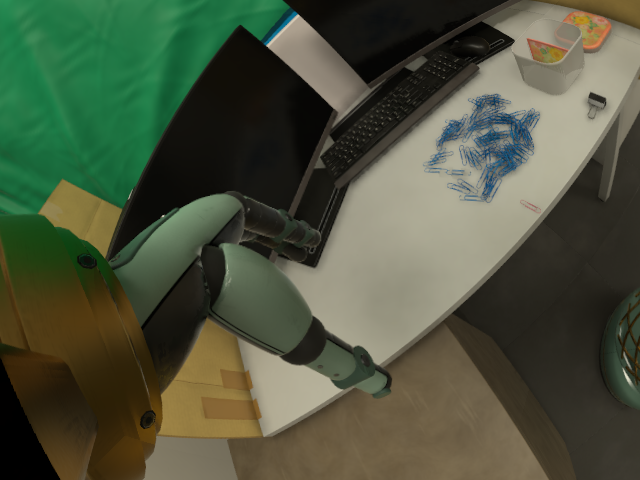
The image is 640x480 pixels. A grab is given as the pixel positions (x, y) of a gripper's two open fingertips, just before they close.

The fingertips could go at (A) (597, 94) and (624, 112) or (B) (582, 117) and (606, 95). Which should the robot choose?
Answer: B

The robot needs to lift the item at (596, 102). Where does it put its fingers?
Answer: [[583, 96], [608, 113]]

